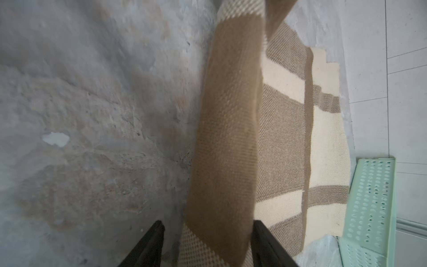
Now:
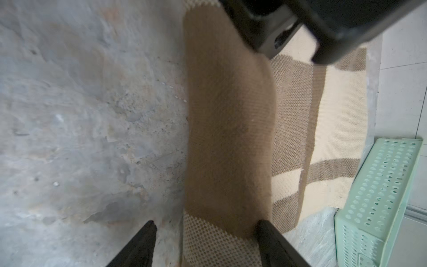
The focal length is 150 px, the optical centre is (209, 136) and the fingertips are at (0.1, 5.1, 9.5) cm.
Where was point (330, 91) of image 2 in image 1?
[318, 126]
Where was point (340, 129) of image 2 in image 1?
[329, 159]
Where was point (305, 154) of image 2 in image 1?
[304, 176]
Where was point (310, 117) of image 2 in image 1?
[305, 145]
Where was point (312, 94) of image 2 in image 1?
[305, 126]
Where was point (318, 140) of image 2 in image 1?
[313, 166]
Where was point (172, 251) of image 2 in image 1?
out of view
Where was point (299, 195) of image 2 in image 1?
[303, 216]
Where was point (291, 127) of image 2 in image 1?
[292, 151]
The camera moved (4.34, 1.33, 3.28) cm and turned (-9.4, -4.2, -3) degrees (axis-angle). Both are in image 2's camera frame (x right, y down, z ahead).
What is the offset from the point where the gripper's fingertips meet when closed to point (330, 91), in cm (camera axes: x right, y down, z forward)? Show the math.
In image 1: (318, 126)
Lens distortion: small, but non-square pixels can throw off triangulation
Estimated depth ≈ 20.1 cm
Right of the camera ≈ 16.4 cm
Down from the camera ≈ -5.7 cm
Offset = (right, down, depth) - fingertips = (16.4, -5.7, 20.1) - (0.1, 5.1, 9.5) = (16.3, -10.8, 10.6) cm
Is that point where the fingertips would close? no
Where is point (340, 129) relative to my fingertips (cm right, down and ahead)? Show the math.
In image 1: (329, 159)
Lens distortion: small, but non-square pixels can throw off triangulation
Estimated depth ≈ 24.1 cm
Right of the camera ≈ 21.3 cm
Down from the camera ≈ -1.1 cm
Offset = (right, down, depth) - fingertips = (21.3, -1.1, 24.1) - (0.1, 5.1, 9.5) = (21.2, -6.2, 14.6) cm
Is that point where the fingertips would close? no
